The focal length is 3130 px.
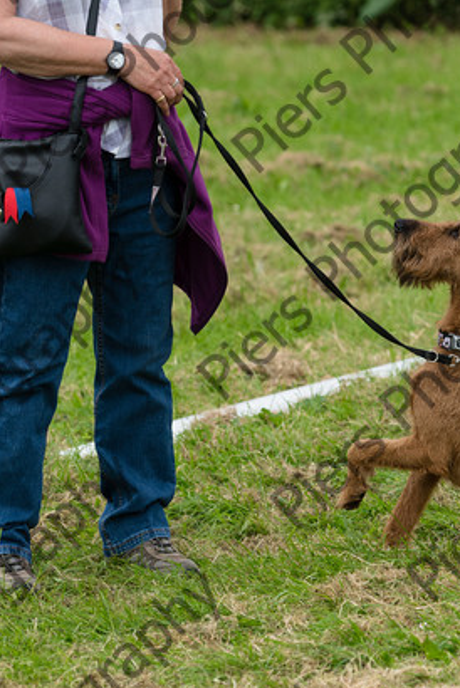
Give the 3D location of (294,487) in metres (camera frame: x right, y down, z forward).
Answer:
(0.21, 0.47, 10.20)

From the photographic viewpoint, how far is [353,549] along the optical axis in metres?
9.23

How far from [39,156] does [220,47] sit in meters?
15.9

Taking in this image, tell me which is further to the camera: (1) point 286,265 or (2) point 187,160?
(1) point 286,265

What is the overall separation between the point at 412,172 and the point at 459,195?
0.94 metres

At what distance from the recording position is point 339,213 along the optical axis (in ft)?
53.4

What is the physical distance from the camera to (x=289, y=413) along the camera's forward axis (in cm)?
1138

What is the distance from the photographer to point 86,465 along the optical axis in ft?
35.0

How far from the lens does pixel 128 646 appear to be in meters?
8.08

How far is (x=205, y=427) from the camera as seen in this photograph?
11.2m

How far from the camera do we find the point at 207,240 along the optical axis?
29.5ft

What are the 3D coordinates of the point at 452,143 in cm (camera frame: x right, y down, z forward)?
(132, -119, 1862)

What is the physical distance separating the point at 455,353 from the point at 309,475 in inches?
68.2

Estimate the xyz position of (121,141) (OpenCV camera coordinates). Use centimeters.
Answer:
(-29, -55, 852)

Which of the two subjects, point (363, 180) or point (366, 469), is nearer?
point (366, 469)

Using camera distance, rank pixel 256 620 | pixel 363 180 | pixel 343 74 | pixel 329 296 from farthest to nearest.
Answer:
pixel 343 74
pixel 363 180
pixel 329 296
pixel 256 620

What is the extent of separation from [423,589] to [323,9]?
54.8 ft

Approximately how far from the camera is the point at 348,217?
53.0 ft

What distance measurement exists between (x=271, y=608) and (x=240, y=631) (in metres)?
0.29

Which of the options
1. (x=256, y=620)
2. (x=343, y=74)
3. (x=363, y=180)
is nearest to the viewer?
(x=256, y=620)

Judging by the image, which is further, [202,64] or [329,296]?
[202,64]

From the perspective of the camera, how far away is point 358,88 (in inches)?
839

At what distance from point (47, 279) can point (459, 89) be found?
12729 millimetres
